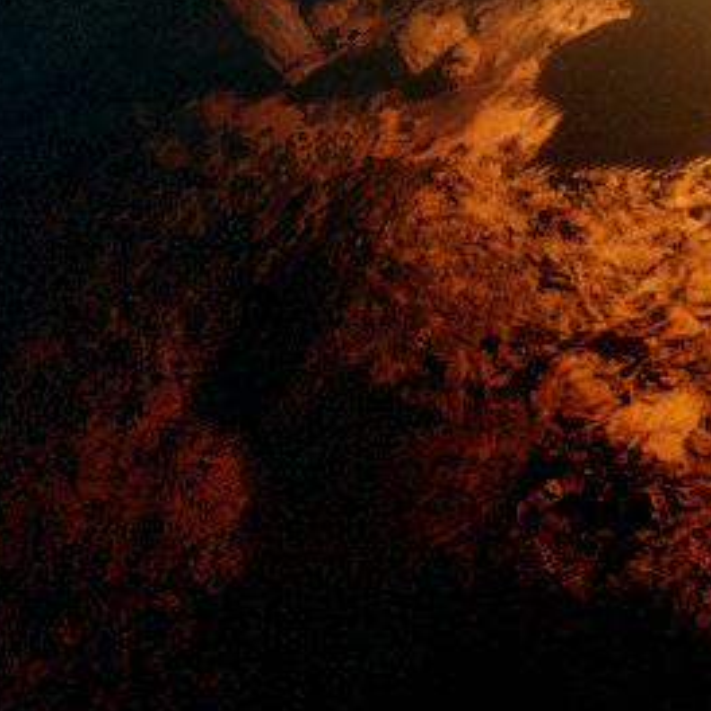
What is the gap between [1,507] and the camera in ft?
12.7

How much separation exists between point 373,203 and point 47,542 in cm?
188

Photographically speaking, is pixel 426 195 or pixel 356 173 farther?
pixel 356 173

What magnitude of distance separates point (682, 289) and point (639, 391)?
44 centimetres

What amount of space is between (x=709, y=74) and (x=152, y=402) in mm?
2647

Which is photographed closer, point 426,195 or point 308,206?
point 426,195

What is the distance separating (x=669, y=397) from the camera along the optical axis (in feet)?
7.68

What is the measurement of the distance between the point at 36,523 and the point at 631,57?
3.07m

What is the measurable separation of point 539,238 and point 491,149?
540 mm

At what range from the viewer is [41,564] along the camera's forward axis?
3.57 metres

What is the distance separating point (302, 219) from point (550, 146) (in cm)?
131

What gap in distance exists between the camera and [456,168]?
11.2 ft

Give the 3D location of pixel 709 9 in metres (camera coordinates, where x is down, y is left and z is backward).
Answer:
(-1.45, -1.48, -3.36)

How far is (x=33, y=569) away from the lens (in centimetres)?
358

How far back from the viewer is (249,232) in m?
4.30

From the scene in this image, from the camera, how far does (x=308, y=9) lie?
539cm

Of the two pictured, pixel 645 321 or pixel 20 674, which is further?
pixel 20 674

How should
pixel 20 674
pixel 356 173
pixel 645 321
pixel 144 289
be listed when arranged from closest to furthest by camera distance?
pixel 645 321 < pixel 20 674 < pixel 356 173 < pixel 144 289

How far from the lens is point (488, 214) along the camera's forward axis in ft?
10.5

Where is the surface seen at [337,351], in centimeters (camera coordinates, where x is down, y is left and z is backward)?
(-2, 4, -319)

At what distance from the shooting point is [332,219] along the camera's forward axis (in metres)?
3.87

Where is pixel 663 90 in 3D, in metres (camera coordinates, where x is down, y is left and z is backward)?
(-1.00, -1.17, -3.08)

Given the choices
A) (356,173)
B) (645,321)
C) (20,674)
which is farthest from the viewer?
(356,173)
